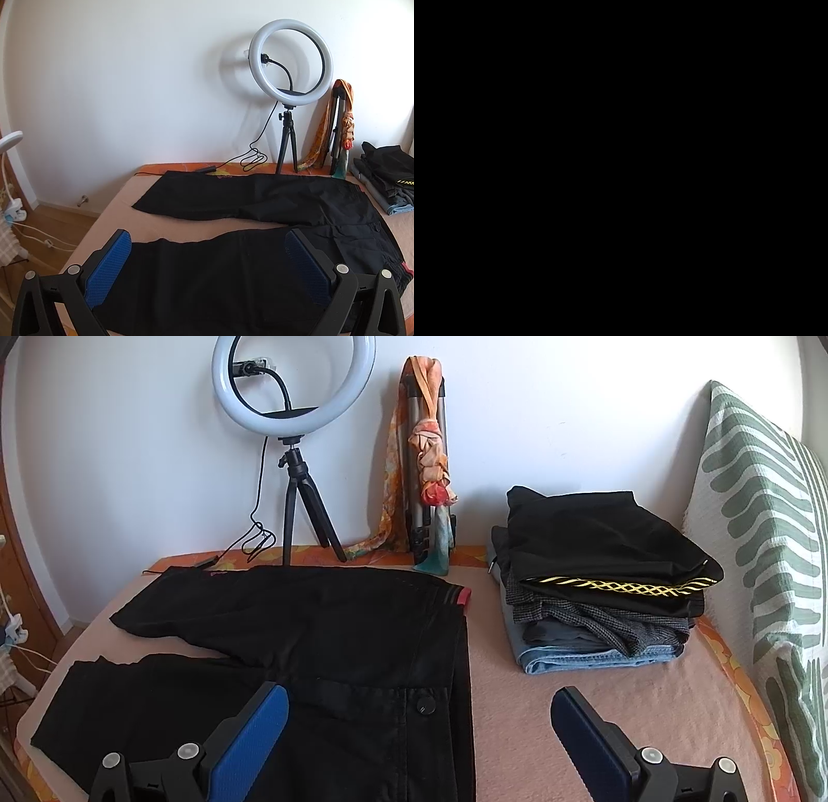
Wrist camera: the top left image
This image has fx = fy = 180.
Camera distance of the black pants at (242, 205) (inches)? 17in
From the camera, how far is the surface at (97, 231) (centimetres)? 38cm
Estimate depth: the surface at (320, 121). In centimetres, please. 53cm
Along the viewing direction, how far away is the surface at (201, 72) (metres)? 0.54m
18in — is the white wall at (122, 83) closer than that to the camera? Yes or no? no
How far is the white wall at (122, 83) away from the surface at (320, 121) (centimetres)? 73cm
